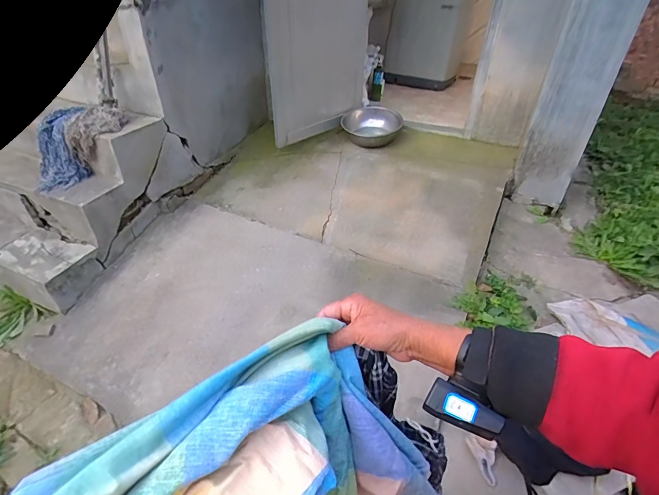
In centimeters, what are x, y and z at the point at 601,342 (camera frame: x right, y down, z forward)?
(94.7, 33.0, 130.9)

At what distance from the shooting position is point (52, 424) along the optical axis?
1149 mm

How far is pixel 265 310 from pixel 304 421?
1065 millimetres

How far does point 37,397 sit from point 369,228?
4.277 feet

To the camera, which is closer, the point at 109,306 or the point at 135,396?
the point at 135,396

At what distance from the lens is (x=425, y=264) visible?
58.41 inches

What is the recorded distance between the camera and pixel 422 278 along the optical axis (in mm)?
1448

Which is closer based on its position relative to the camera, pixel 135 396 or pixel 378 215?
pixel 135 396

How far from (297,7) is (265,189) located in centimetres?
74.9

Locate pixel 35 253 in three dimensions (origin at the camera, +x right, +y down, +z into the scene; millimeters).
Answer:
(-1091, 22, 1397)

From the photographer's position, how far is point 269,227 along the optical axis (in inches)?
63.93

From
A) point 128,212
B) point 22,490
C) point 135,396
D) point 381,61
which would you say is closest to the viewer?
point 22,490

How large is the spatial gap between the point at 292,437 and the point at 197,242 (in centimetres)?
134.8

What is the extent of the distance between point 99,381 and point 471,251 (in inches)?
56.57

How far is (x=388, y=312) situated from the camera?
392mm

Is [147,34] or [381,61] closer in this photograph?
[147,34]

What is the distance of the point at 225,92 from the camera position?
1.732 metres

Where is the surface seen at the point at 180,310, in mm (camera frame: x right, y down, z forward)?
(-541, 227, 1367)

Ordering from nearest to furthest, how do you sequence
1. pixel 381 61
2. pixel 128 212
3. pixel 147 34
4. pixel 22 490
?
pixel 22 490 → pixel 147 34 → pixel 128 212 → pixel 381 61

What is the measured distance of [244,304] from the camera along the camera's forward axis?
1.382m

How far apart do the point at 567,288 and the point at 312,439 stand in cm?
158.1

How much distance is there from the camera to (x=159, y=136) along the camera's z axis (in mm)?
1512

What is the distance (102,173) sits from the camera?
4.815 ft
